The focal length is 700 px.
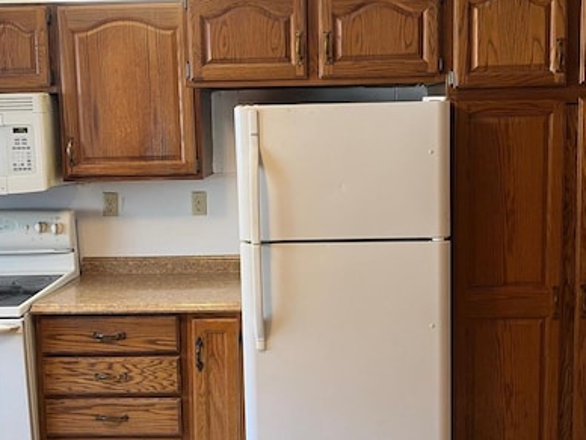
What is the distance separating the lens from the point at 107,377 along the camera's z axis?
2569 millimetres

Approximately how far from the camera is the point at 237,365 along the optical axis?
8.30 ft

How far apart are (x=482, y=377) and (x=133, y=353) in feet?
4.08

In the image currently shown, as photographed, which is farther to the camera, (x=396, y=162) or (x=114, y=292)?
(x=114, y=292)

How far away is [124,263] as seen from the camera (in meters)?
3.04

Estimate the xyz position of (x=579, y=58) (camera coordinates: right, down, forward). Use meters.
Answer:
(0.95, -0.54, 2.32)

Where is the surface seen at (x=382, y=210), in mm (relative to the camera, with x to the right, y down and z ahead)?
(290, -30, 2266)

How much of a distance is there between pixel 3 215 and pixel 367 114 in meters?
1.65

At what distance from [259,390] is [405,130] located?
98 centimetres

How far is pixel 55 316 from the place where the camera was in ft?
8.36

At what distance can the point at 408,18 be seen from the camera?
2382 millimetres

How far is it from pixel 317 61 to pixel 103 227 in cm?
123

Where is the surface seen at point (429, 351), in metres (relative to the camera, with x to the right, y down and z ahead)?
(0.45, 0.43, 2.32)

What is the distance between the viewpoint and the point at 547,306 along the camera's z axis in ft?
7.98

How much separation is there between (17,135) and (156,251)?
753 mm

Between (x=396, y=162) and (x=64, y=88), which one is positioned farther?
(x=64, y=88)

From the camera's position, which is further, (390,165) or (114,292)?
(114,292)

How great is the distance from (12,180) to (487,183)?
1745mm

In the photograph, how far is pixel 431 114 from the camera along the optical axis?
2.22m

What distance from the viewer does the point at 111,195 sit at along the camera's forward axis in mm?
3009

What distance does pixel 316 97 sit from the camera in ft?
9.44
